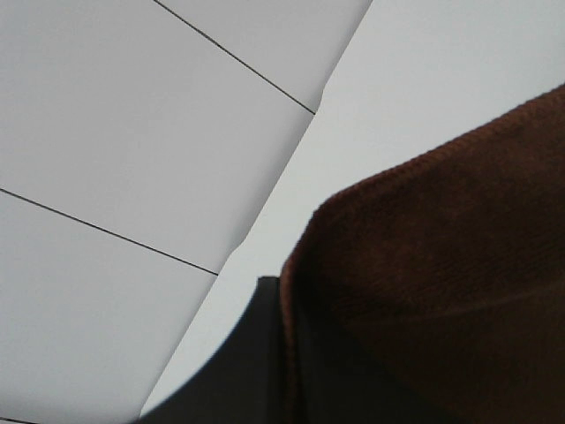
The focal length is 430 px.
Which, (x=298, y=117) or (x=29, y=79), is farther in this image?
(x=298, y=117)

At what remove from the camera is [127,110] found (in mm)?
718

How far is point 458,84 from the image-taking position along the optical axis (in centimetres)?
60.3

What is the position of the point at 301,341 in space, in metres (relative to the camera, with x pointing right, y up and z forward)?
(0.004, -0.029, 0.085)

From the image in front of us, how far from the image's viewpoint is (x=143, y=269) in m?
0.795

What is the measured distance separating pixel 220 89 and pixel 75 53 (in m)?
0.238

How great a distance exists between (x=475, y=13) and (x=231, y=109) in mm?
424

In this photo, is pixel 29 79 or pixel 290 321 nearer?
pixel 290 321

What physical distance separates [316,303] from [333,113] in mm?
762

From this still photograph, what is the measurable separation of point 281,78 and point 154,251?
406 millimetres

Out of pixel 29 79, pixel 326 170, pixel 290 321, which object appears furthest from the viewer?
pixel 326 170

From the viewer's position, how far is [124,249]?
76.9cm

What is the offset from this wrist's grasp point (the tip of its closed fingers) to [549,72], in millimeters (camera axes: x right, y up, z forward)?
(303, 167, 375)

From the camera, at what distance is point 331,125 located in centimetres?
82.1

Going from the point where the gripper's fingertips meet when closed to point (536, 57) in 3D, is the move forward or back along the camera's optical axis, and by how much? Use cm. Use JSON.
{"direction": "forward", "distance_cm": 39.8}

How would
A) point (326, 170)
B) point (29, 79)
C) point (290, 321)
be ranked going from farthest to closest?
point (326, 170), point (29, 79), point (290, 321)

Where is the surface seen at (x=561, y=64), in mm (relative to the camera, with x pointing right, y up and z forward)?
(311, 142, 489)

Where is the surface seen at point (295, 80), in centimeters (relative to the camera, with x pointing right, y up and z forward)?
(2.9, 22.3, 86.8)

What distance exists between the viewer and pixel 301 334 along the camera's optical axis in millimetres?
87

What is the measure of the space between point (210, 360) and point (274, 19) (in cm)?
81.9

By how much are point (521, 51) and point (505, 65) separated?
0.023 m

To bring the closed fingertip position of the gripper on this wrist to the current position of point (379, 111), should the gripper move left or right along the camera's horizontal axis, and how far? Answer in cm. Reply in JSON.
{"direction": "right", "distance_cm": 16.2}

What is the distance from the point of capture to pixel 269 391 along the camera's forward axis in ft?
0.221

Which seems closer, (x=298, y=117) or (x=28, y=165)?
(x=28, y=165)

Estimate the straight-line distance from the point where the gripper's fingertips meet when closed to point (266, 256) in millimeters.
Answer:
692

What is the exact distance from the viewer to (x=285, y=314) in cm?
9.8

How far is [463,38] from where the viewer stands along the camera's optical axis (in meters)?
0.635
